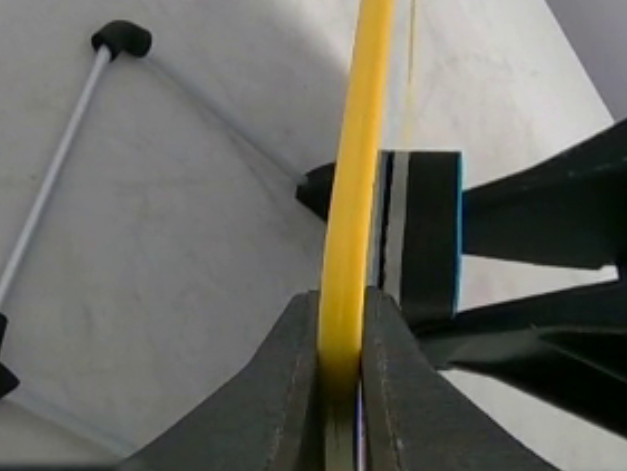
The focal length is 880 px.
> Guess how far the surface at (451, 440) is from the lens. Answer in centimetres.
It's roughly 8.5 cm from the lens.
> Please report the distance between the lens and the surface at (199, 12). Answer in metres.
The camera is 0.386 m from the surface at (199, 12).
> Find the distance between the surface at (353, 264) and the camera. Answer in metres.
Approximately 0.131 m.
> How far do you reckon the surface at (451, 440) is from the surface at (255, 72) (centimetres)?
My estimate is 33.2 cm.
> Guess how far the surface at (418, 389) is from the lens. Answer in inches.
3.9 in from the camera.
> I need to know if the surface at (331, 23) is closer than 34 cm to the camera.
No.
